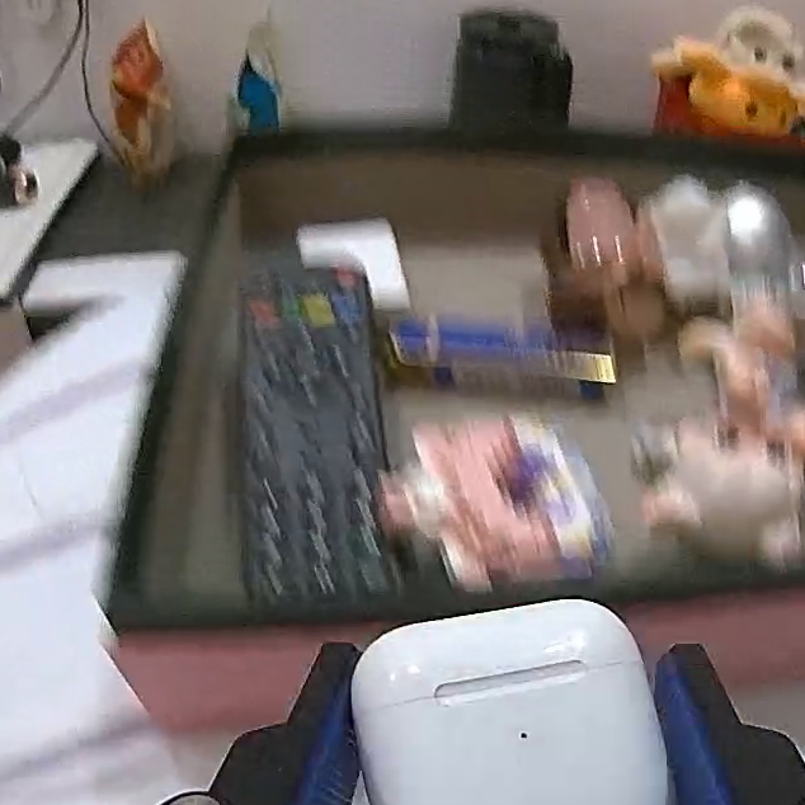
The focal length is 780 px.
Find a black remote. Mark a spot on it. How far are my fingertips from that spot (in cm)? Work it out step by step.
Where the fingertips would meet: pixel (504, 666), depth ≈ 13.1 cm
Black remote: pixel (309, 358), depth ≈ 23.8 cm
Ahead = object depth - fingertip depth = 23.8 - 13.1 = 10.7 cm
Right of the fingertips ≈ -6.1 cm
Down from the fingertips ≈ -6.7 cm
Straight-line distance = √(ahead² + right² + down²) = √(10.7² + (-6.1)² + (-6.7)²) = 14.0 cm
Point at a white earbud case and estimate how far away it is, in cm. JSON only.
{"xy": [507, 730], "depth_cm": 10.0}
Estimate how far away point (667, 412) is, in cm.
27.9
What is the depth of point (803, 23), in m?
1.00
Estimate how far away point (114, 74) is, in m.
0.81
